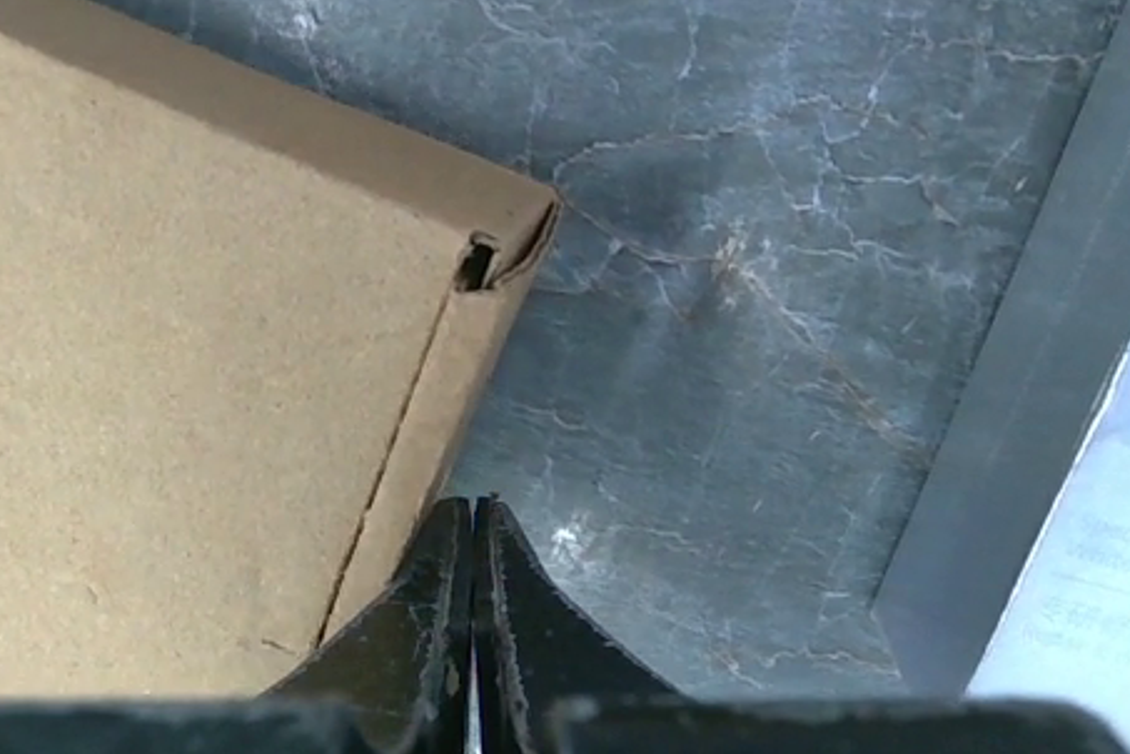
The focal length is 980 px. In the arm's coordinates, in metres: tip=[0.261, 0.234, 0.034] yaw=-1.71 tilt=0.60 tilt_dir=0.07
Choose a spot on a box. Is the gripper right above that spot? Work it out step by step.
Box: at (98, 335)
Spot straight below the gripper: (488, 472)
Error right in the picture ≈ -0.044 m
Error up in the picture ≈ 0.034 m
Picture right, in the arm's axes = (cos(yaw), sin(yaw)) = (cos(-1.71), sin(-1.71)) = (-0.139, -0.990)
Picture up, in the arm's axes = (-sin(yaw), cos(yaw)) = (0.990, -0.139)
Move = error right × picture right + error up × picture up = -0.044 × (-0.139, -0.990) + 0.034 × (0.990, -0.139) = (0.040, 0.039) m
Target = tip + move = (0.261, 0.234) + (0.040, 0.039) = (0.301, 0.273) m
Distance to move = √(0.040² + 0.039²) = 0.056 m
Lined up (within 0.02 m)? 0.056 ≥ 0.02, so no
